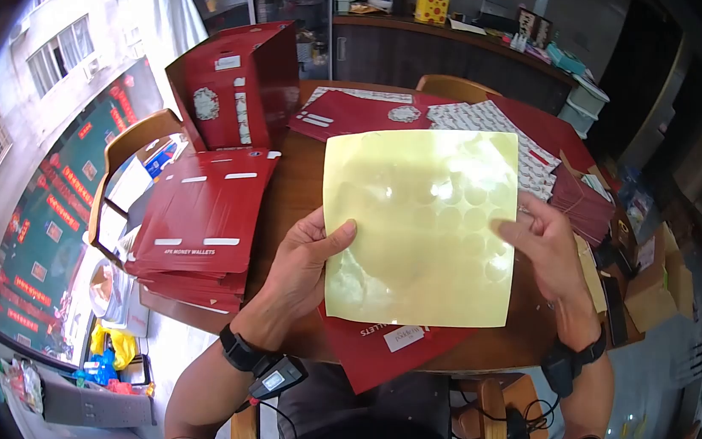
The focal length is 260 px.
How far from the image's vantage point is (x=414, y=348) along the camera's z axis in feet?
1.02

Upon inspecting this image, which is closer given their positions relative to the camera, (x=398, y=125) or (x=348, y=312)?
(x=348, y=312)

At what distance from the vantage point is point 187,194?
37.8 centimetres

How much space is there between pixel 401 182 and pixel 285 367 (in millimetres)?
235

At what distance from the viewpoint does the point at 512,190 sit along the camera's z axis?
24.0 centimetres

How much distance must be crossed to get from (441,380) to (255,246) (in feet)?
1.70

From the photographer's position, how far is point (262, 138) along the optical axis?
1.499 feet

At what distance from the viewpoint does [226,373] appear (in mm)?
228

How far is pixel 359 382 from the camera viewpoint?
28.7 centimetres

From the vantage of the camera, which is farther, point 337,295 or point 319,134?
point 319,134

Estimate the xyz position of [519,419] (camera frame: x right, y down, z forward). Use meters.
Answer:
(0.458, 0.542, 0.438)

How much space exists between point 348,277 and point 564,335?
279mm

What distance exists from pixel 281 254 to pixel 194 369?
185 millimetres

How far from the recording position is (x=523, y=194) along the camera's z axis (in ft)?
0.82

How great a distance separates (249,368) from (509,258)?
31.4cm

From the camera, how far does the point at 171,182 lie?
15.71 inches

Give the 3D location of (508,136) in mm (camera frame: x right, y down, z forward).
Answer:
(164, -89, 228)

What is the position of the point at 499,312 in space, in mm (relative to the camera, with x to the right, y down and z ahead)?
(167, 104, 246)

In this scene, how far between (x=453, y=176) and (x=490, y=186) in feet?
0.14

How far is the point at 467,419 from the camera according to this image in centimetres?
48.0

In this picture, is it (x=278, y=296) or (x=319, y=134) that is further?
(x=319, y=134)
